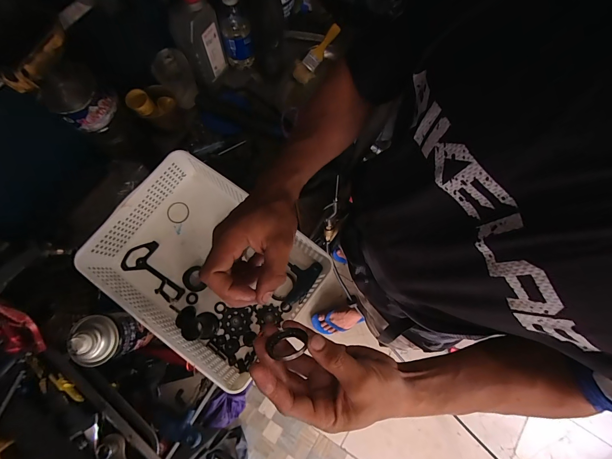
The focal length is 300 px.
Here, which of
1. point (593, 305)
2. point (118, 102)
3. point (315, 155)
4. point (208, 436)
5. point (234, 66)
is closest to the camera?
point (593, 305)

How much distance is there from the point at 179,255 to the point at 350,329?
98.6 cm

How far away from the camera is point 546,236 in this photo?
0.653 ft

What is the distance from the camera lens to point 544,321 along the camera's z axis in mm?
232

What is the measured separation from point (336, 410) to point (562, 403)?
248 mm

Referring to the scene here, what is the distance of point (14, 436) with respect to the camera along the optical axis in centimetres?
41.1

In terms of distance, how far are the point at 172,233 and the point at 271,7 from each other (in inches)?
17.49

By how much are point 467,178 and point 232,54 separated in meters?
0.596

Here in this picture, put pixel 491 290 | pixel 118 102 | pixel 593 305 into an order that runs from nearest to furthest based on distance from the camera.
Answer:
1. pixel 593 305
2. pixel 491 290
3. pixel 118 102

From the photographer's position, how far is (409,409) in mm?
293

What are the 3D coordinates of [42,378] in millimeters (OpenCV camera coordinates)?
(-417, 235, 475)

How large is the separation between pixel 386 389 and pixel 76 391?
1.465 feet

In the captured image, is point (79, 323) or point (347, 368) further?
point (79, 323)

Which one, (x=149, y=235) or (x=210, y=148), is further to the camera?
(x=210, y=148)

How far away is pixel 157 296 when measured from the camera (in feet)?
1.701

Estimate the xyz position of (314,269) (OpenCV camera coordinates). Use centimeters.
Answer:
(1.4, 7.1, 53.3)

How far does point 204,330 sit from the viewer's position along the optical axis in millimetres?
503

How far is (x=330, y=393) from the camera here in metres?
0.294

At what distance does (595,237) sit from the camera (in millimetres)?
176

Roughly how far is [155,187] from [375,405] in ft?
1.503

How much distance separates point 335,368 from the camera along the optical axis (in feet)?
0.891

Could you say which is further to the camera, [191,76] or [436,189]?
[191,76]

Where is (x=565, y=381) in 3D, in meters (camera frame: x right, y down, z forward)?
(0.278, 0.163, 0.322)
